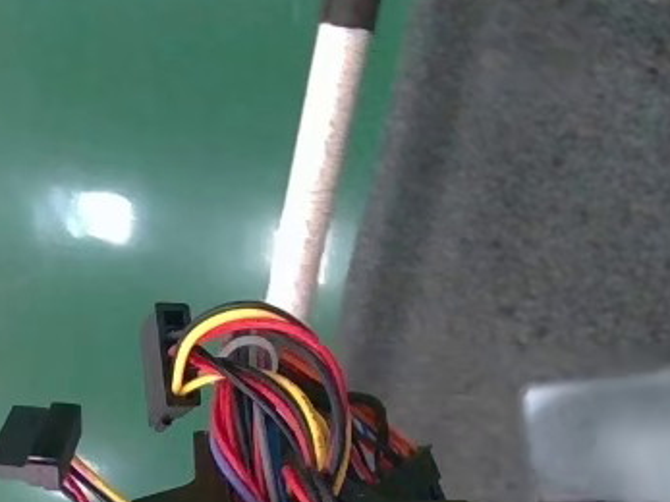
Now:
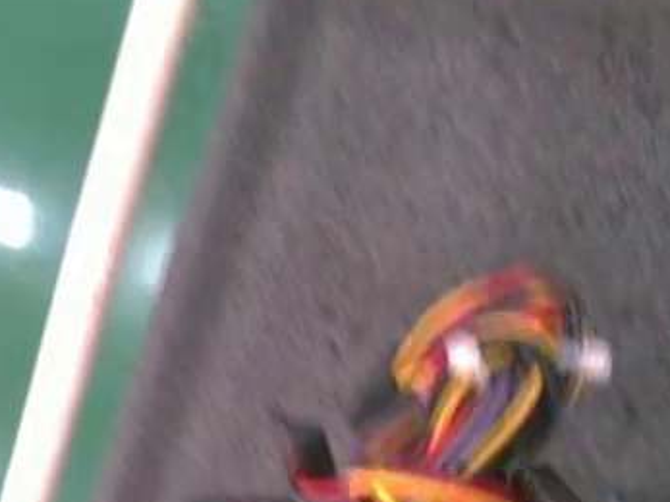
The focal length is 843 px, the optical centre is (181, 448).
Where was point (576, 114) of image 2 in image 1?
out of view
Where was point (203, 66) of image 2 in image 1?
[365, 103]
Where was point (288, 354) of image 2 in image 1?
[475, 354]
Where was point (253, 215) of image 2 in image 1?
[428, 232]
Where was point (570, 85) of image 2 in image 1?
out of view
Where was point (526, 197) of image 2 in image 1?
out of view
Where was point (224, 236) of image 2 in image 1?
[401, 254]
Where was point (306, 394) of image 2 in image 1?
[493, 386]
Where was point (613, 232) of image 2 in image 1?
out of view
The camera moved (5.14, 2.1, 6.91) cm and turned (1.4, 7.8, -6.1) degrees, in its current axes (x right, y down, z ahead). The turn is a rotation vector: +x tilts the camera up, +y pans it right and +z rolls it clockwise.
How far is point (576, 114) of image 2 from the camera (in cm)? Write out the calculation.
Same point in image 1: out of view, so can't triangulate
Depth by eye ≈ 33.7 cm
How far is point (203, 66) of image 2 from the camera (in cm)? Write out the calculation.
Same point in image 1: (365, 103)
Lens distortion: small
Without the rotation = (365, 103) rotated by (-1.4, -7.8, 6.1) degrees = (280, 149)
Parallax in y = 149 - 66 = 83 px
Pixels from centre = 149 - 448 = -299 px
Depth = (focal length · move down - pixels from centre · move ahead) / parallax = (843 · 2.1 - (-299) · 6.91) / 83 = (1770.3 - (-2066.09)) / 83 = 3836.39 / 83 = 46.2 cm
